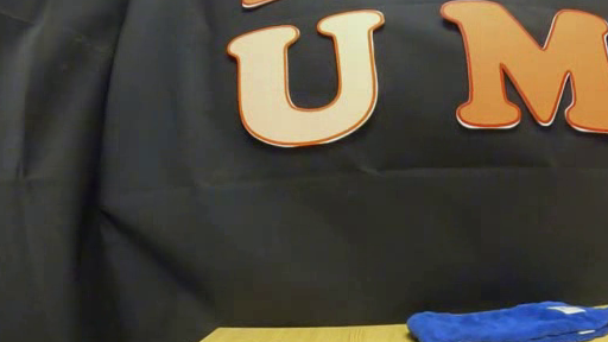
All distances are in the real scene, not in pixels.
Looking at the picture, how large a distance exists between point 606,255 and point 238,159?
77.2 cm

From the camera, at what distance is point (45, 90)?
0.609 metres

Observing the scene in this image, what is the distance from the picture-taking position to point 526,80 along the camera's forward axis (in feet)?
2.067

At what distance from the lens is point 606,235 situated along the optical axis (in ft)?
1.862

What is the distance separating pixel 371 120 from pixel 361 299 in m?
0.390

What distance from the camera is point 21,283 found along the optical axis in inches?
19.00

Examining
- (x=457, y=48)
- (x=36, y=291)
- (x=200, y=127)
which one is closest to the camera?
(x=36, y=291)

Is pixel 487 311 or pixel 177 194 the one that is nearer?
pixel 487 311

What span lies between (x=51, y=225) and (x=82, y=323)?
0.737 ft

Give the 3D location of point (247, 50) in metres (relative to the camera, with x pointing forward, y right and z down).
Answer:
(0.774, -0.121, -0.298)

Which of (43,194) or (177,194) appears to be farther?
(177,194)

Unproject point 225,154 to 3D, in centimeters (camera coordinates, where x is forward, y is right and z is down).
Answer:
(74.3, -15.5, -4.0)

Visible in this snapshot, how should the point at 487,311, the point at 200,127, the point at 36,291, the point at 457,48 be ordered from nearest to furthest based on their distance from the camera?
the point at 36,291 → the point at 487,311 → the point at 457,48 → the point at 200,127

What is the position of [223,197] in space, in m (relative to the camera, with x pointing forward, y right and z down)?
(0.733, -0.157, 0.055)

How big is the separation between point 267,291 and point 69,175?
0.484 meters

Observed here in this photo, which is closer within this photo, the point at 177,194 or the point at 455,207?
the point at 455,207

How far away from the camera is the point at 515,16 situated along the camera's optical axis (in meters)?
0.644

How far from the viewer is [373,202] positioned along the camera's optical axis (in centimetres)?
68.6

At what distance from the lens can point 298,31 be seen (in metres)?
0.756

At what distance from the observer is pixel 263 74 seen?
0.758 meters

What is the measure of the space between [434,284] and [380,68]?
1.577 feet

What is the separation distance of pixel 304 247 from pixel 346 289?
123 millimetres

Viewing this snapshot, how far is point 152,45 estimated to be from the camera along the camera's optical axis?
82.7 cm
